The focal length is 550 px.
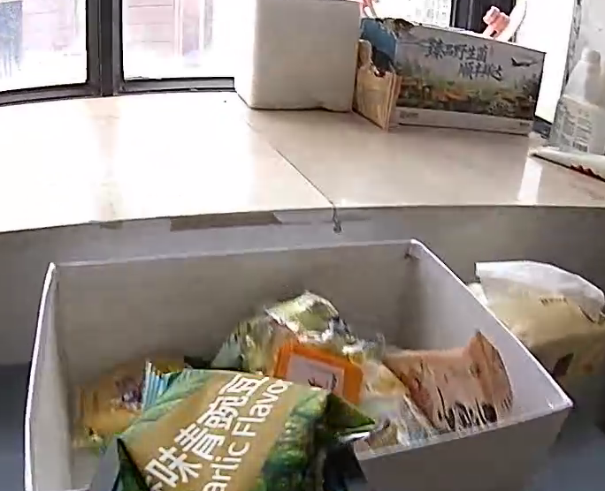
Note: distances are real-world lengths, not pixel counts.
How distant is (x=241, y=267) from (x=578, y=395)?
632 millimetres

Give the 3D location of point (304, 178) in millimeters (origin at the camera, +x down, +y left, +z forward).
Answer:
(-65, -3, 527)

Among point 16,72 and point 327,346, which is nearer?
point 327,346

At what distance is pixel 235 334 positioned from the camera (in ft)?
1.25

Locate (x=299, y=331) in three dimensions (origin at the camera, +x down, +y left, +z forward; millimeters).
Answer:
(54, 2, 342)

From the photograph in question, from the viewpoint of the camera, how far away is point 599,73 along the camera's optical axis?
2.428 feet

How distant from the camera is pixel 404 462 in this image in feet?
0.78

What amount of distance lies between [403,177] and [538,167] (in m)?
0.27

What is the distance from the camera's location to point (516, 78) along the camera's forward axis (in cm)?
83.2

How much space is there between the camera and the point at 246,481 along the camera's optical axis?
0.09 meters

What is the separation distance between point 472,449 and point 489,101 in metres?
0.71

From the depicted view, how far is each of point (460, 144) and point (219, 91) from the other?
1.383 ft

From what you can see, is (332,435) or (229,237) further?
(229,237)

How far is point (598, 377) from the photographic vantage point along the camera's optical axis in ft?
2.46

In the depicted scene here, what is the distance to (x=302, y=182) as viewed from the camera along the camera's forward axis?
20.45 inches

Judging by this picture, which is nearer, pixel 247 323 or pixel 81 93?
pixel 247 323

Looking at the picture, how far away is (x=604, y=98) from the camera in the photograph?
753 millimetres
